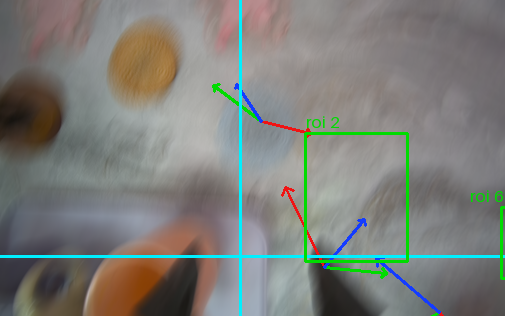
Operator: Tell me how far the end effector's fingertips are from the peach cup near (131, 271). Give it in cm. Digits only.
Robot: 16.3
